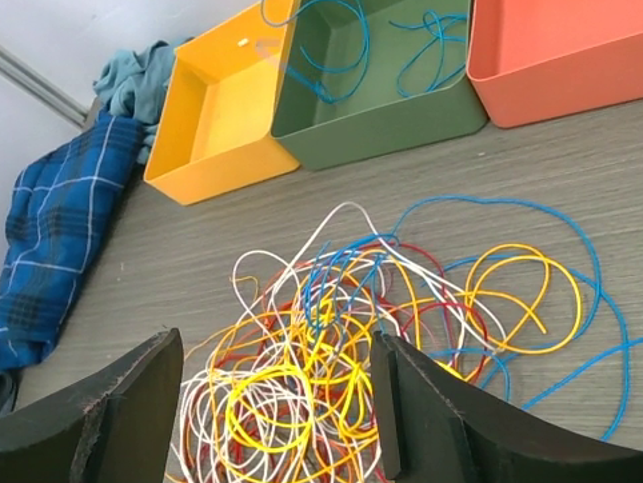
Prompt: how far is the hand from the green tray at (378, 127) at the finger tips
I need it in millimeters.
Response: About 323mm

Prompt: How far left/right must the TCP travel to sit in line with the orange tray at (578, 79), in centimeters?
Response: Right 19.3cm

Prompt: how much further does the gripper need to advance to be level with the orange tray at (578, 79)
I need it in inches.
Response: About 9.5in

